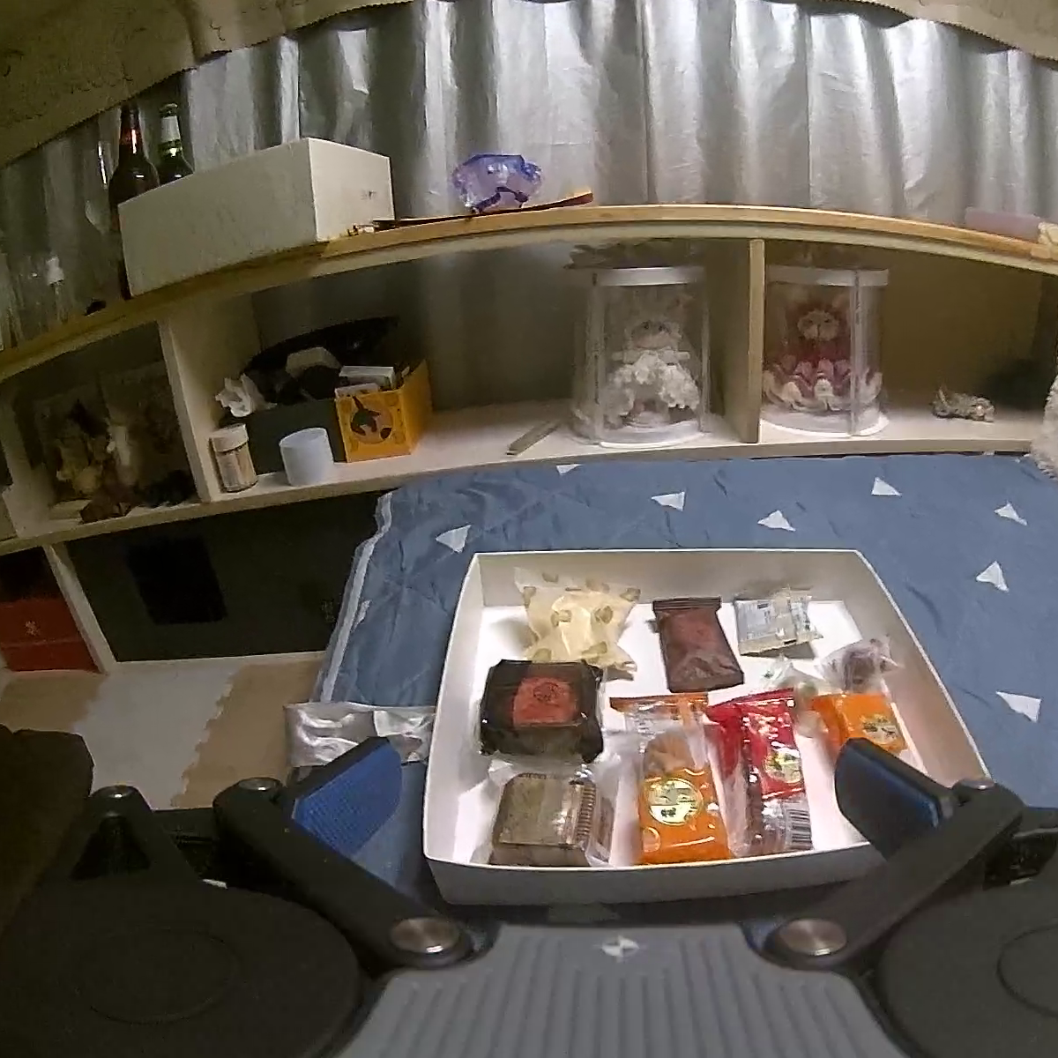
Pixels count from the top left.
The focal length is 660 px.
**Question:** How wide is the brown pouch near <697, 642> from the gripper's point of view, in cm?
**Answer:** 4.9

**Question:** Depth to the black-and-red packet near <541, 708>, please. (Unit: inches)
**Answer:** 15.6

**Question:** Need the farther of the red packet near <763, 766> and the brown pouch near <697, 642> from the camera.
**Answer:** brown pouch

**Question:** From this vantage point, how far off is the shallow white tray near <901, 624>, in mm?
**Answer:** 453

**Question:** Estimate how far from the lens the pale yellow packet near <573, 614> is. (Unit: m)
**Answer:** 0.474

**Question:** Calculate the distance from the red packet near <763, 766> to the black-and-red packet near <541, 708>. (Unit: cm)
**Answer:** 13.7

